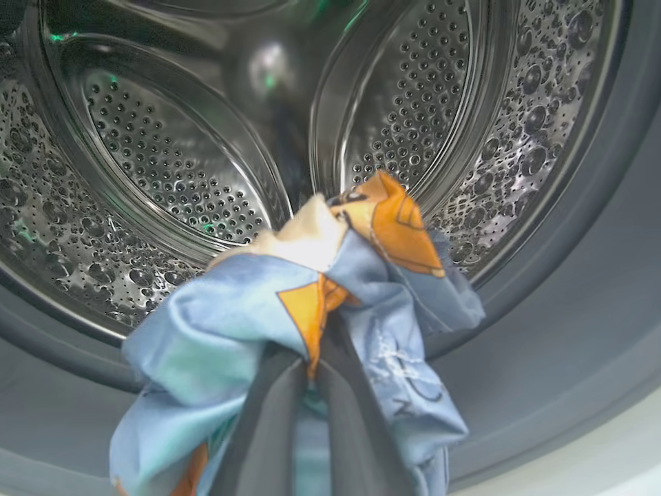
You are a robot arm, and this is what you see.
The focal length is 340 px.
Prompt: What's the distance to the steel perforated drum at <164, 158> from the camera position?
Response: Roughly 40.7 centimetres.

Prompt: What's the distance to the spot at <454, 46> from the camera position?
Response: Roughly 38.0 centimetres.

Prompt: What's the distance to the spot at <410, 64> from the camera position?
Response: Roughly 38.8 centimetres.

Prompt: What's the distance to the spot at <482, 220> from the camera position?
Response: Roughly 34.4 centimetres.

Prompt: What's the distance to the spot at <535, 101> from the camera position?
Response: Roughly 31.3 centimetres.

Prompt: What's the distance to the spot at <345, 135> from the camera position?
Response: Roughly 42.1 centimetres.

